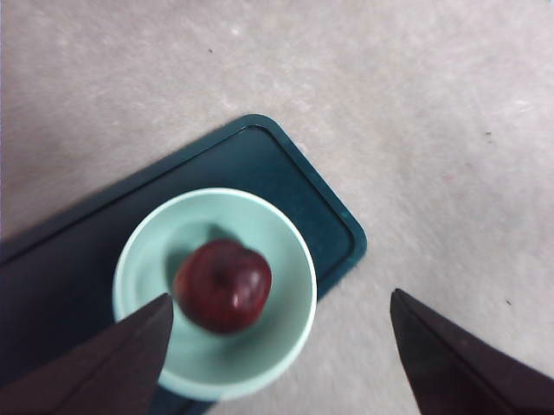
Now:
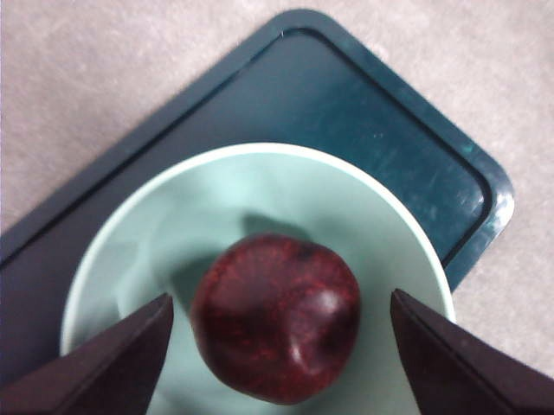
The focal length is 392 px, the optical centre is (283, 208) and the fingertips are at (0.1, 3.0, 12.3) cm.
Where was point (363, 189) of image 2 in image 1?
[281, 223]
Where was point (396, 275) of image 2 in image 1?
[292, 276]
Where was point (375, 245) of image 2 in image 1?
[283, 255]
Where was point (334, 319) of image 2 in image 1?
[257, 285]
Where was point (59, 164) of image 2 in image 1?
[93, 180]
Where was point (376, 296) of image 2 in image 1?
[280, 287]
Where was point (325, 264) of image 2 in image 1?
[255, 258]
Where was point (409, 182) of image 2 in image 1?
[309, 228]
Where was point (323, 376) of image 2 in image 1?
[249, 315]
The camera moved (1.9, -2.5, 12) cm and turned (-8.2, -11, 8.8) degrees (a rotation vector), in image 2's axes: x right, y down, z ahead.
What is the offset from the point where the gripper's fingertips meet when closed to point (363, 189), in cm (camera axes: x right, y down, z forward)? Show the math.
Same point in image 1: (281, 223)
Lens distortion: small
Without the rotation = (281, 223) rotated by (8.2, 11, -8.8) degrees = (355, 161)
Disparity in y = 161 - 189 = -28 px
Pixels from centre = 161 - 208 = -47 px
Depth = (focal length * move down - pixels from centre * move ahead) / disparity = (392 * (-2.5) - (-47) * 12) / (-28) = (-980 - (-564)) / (-28) = -416 / (-28) = 14.9 cm
Right of the camera = (x - centre x) * depth / focal length = (363 - 283) * 14.9 / 392 = 3.0 cm
Down from the camera = (y - centre y) * depth / focal length = (189 - 208) * 14.9 / 392 = -0.7 cm
From the fingertips = (right, down, depth) - fingertips = (3.0, -0.7, 14.9) - (0.1, 3.0, 12.3) = (2.9, -3.7, 2.6) cm
Between the fingers? no
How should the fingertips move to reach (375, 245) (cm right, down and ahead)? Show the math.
Same point in image 1: (283, 255)
Lens distortion: small
Without the rotation = (283, 255) rotated by (8.2, 11, -8.8) degrees = (362, 193)
Disparity in y = 193 - 245 = -52 px
Pixels from centre = 193 - 208 = -15 px
Depth = (focal length * move down - pixels from centre * move ahead) / disparity = (392 * (-2.5) - (-15) * 12) / (-52) = (-980 - (-180)) / (-52) = -800 / (-52) = 15.4 cm
Right of the camera = (x - centre x) * depth / focal length = (375 - 283) * 15.4 / 392 = 3.6 cm
Down from the camera = (y - centre y) * depth / focal length = (245 - 208) * 15.4 / 392 = 1.5 cm
From the fingertips = (right, down, depth) - fingertips = (3.6, 1.5, 15.4) - (0.1, 3.0, 12.3) = (3.5, -1.5, 3.1) cm
Between the fingers? no
